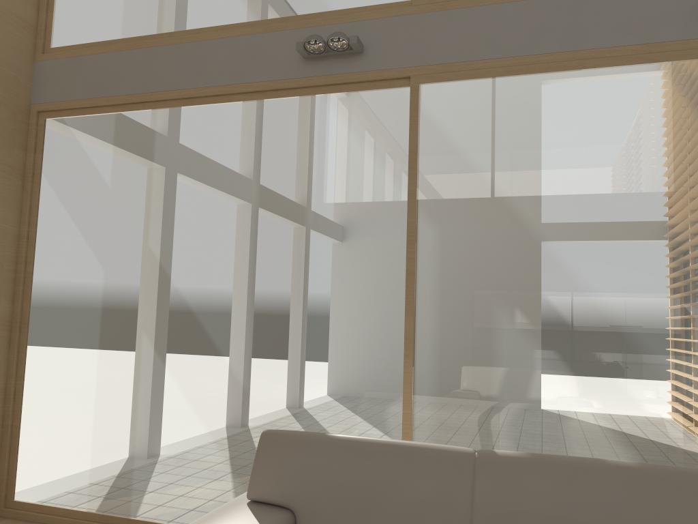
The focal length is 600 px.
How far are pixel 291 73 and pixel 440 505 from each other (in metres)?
2.49

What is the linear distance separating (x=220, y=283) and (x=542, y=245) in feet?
5.96

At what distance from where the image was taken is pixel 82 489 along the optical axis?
12.1 ft

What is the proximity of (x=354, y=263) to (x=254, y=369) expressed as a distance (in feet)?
2.75

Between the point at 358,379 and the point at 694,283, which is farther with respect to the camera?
the point at 358,379

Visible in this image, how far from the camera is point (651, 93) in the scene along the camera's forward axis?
2.93 m

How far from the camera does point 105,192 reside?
3881 mm

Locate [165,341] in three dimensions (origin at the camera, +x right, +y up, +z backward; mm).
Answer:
(-1099, -477, -3631)

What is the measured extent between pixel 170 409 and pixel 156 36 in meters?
2.35

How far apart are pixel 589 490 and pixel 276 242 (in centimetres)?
208

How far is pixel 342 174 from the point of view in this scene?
3398 mm

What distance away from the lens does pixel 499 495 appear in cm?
213

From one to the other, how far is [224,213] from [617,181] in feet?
7.07

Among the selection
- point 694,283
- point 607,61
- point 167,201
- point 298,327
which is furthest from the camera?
point 167,201

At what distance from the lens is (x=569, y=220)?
2.98 meters

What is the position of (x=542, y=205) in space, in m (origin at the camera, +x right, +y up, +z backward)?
(0.97, 0.29, -3.03)

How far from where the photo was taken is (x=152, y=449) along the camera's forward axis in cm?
358

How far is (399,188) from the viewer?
3289mm

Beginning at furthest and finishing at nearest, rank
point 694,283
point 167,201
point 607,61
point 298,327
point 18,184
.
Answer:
point 18,184 > point 167,201 > point 298,327 > point 607,61 > point 694,283

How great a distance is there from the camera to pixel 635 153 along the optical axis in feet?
9.58

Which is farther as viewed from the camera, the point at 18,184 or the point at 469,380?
the point at 18,184

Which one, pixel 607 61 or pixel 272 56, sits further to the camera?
pixel 272 56

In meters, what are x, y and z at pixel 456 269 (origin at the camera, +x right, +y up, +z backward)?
(0.55, -0.04, -3.12)
